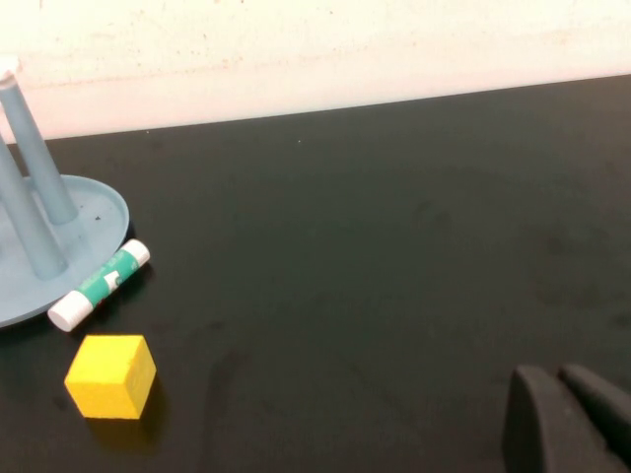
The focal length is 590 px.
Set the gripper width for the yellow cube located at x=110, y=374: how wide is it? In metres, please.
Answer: To grasp the yellow cube located at x=110, y=374, the gripper must open about 0.043 metres.
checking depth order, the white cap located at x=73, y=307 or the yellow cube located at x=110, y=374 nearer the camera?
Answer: Out of the white cap located at x=73, y=307 and the yellow cube located at x=110, y=374, closest to the camera is the yellow cube.
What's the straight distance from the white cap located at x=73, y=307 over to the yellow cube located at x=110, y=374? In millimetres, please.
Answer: The Euclidean distance from the white cap located at x=73, y=307 to the yellow cube located at x=110, y=374 measures 73 millimetres.
